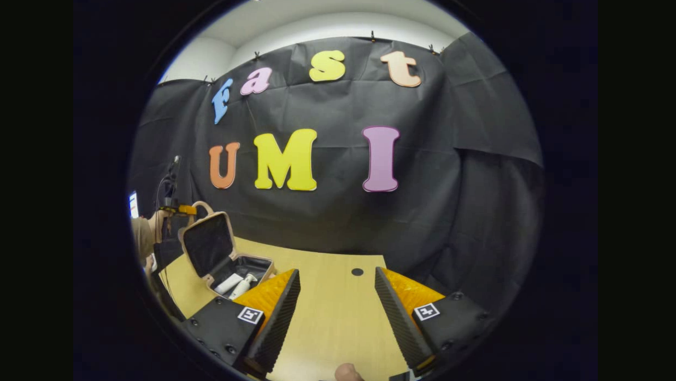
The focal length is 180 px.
### Measure the spot at (216, 130) to the spot at (325, 178), straight line.
A. 168.1 centimeters
B. 86.8 centimeters
B. 86.8 centimeters

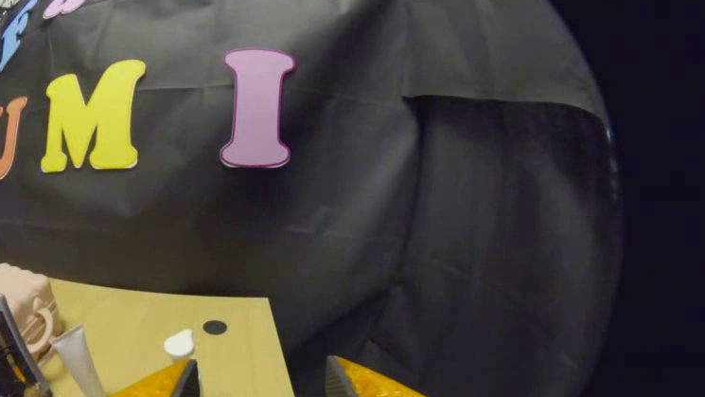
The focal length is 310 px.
### Measure the spot at (251, 48) to the pump bottle @ (178, 344), straight line.
A. 69.3 centimeters
B. 111.9 centimeters
A. 69.3 centimeters

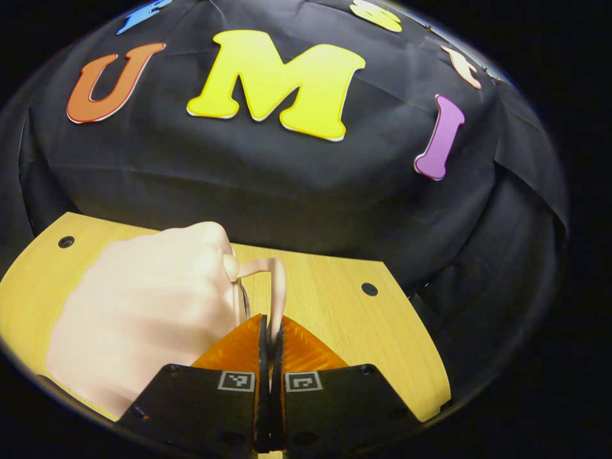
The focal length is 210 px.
### Measure the spot at (301, 166) to the spot at (345, 183), straight line.
A. 11.9 centimeters
B. 25.4 centimeters
A. 11.9 centimeters

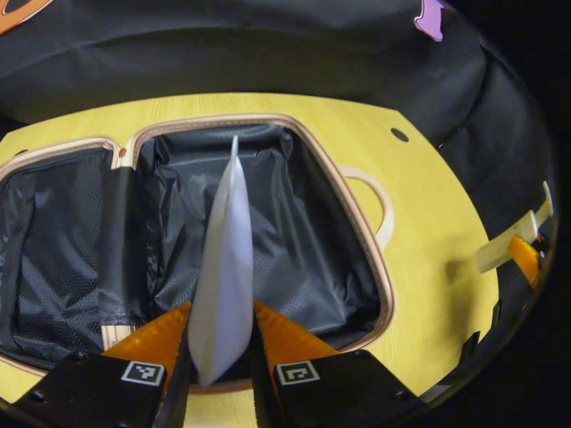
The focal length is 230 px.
### Measure the open suitcase @ (55, 250) to the spot at (286, 119), straight line.
A. 19.3 centimeters
B. 32.9 centimeters
B. 32.9 centimeters

